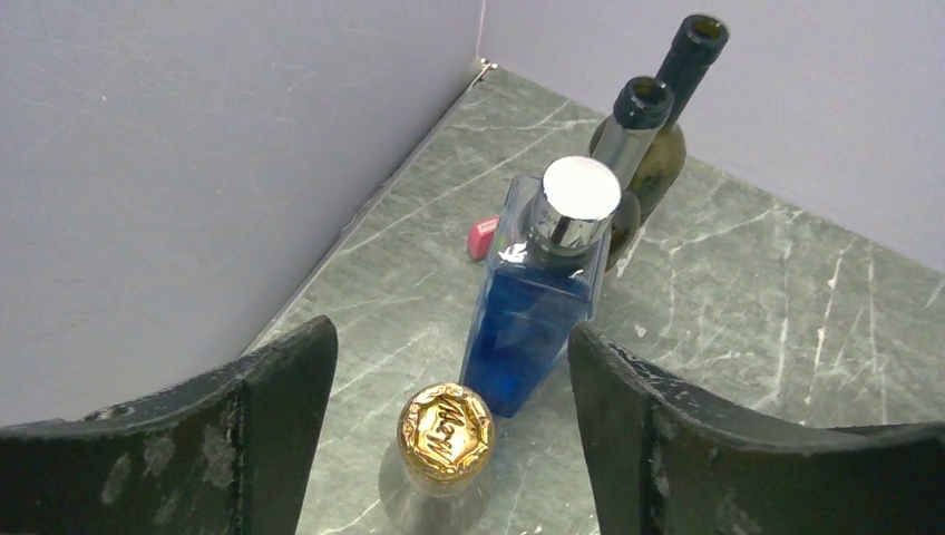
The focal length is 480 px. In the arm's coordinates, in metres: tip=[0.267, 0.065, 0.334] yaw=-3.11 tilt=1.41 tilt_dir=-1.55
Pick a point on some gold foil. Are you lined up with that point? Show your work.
Gold foil: at (435, 459)
Where the gripper would land, going straight down: (427, 470)
Gap right in the image ≈ -0.001 m
Gap up in the image ≈ -0.029 m (measured parallel to the ground, though from here the point appears above the landing spot)
Image right, in the arm's axes = (cos(yaw), sin(yaw)) = (cos(-3.11), sin(-3.11)) = (-1.000, -0.032)
Image up, in the arm's axes = (-sin(yaw), cos(yaw)) = (0.032, -1.000)
Move = gap right * image right + gap up * image up = -0.001 * (-1.000, -0.032) + (-0.029) * (0.032, -1.000) = (0.000, 0.029) m
Target = tip + move = (0.267, 0.065) + (0.000, 0.029) = (0.267, 0.094) m
Length of the move = sqrt(0.000^2 + 0.029^2) = 0.029 m
Lined up (within 0.02 m)? 0.029 >= 0.02, so no
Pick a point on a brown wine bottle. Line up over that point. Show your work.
Brown wine bottle: at (700, 39)
Where the gripper would land, going straight down: (427, 470)
Gap right in the image ≈ 0.141 m
Gap up in the image ≈ 0.201 m
Image right, in the arm's axes = (cos(yaw), sin(yaw)) = (cos(-3.11), sin(-3.11)) = (-1.000, -0.032)
Image up, in the arm's axes = (-sin(yaw), cos(yaw)) = (0.032, -1.000)
Move = gap right * image right + gap up * image up = 0.141 * (-1.000, -0.032) + 0.201 * (0.032, -1.000) = (-0.135, -0.206) m
Target = tip + move = (0.267, 0.065) + (-0.135, -0.206) = (0.132, -0.141) m
Length of the move = sqrt((-0.135)^2 + (-0.206)^2) = 0.246 m
Lined up before the move (within 0.02 m)? 0.246 >= 0.02, so no
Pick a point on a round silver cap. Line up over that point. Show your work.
Round silver cap: at (575, 201)
Where the gripper would land, going straight down: (427, 470)
Gap right in the image ≈ 0.049 m
Gap up in the image ≈ 0.062 m
Image right, in the arm's axes = (cos(yaw), sin(yaw)) = (cos(-3.11), sin(-3.11)) = (-1.000, -0.032)
Image up, in the arm's axes = (-sin(yaw), cos(yaw)) = (0.032, -1.000)
Move = gap right * image right + gap up * image up = 0.049 * (-1.000, -0.032) + 0.062 * (0.032, -1.000) = (-0.047, -0.064) m
Target = tip + move = (0.267, 0.065) + (-0.047, -0.064) = (0.220, 0.001) m
Length of the move = sqrt((-0.047)^2 + (-0.064)^2) = 0.079 m
Lined up before the move (within 0.02 m)? 0.079 >= 0.02, so no
